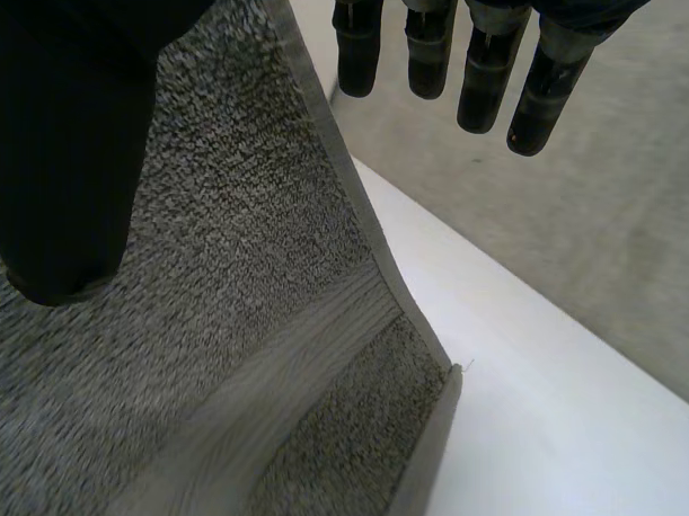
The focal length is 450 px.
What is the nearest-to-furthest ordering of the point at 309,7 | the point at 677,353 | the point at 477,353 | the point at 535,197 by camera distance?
the point at 477,353 < the point at 677,353 < the point at 535,197 < the point at 309,7

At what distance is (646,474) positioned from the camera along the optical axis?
0.967ft

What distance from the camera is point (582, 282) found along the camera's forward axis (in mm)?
513

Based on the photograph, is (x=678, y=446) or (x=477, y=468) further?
(x=678, y=446)

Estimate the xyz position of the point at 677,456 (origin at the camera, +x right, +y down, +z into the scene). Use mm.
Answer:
(248, 149, 333)

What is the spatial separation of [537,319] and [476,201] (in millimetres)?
213

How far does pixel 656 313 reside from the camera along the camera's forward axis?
0.46 metres

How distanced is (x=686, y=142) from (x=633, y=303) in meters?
0.17

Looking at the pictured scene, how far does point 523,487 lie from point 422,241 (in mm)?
329

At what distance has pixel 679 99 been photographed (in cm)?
44.5

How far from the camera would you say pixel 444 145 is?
664 mm

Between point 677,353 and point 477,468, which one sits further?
point 677,353

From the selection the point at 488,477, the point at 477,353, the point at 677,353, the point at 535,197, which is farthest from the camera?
the point at 535,197

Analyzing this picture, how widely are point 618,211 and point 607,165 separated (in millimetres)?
54

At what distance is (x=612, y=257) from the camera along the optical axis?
1.603 feet

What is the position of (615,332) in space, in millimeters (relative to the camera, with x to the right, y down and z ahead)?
(296, 82, 487)

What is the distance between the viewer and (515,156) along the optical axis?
577 mm

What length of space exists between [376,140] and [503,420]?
584 millimetres

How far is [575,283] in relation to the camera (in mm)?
518

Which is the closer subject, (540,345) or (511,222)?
(540,345)

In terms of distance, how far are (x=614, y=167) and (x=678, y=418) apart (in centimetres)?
26.1

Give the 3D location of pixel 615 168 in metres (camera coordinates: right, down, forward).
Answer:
(0.298, -0.099, 0.488)

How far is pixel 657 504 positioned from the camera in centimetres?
27.2
